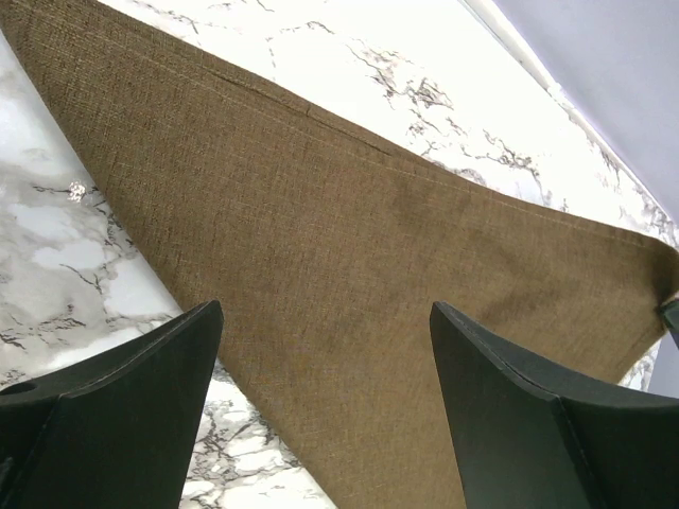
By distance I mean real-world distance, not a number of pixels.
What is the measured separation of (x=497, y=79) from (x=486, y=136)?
0.159 ft

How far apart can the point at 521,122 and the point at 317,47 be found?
0.734 feet

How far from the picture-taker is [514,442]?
0.260 feet

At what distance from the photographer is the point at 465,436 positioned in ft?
0.36

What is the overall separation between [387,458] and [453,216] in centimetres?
20.6

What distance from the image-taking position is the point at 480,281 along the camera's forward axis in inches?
13.58

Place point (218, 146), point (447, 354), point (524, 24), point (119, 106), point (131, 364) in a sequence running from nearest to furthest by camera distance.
point (131, 364) < point (447, 354) < point (119, 106) < point (218, 146) < point (524, 24)

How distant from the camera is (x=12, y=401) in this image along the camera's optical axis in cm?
6.4

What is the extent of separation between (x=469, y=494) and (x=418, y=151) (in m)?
0.25

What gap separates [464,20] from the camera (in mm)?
316

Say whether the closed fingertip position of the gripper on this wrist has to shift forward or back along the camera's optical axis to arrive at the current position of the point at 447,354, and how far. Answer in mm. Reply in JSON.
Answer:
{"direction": "back", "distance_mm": 20}

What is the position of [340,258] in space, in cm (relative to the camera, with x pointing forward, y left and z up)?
(28.2, 0.2, 0.1)

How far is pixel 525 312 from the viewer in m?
0.34

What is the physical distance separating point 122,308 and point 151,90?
108mm

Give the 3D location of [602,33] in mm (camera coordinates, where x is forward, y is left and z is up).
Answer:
(336, -212, 185)

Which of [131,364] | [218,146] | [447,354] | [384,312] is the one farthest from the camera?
[384,312]

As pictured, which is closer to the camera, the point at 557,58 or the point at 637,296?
the point at 637,296

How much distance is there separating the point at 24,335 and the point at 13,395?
14.4 centimetres

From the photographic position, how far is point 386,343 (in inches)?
12.53

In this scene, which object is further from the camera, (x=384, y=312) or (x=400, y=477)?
(x=400, y=477)

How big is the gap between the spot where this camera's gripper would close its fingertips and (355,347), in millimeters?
160

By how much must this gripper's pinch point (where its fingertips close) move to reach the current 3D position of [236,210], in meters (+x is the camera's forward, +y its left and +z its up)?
(0.084, 0.053, 0.046)

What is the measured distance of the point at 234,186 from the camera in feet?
0.76

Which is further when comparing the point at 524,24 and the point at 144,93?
the point at 524,24

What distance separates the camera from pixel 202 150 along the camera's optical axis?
0.22 metres

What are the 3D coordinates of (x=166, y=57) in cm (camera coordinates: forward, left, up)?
(20.0, 8.6, 9.8)

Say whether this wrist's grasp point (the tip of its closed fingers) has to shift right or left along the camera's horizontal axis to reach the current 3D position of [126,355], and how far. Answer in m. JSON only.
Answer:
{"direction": "left", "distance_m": 0.043}
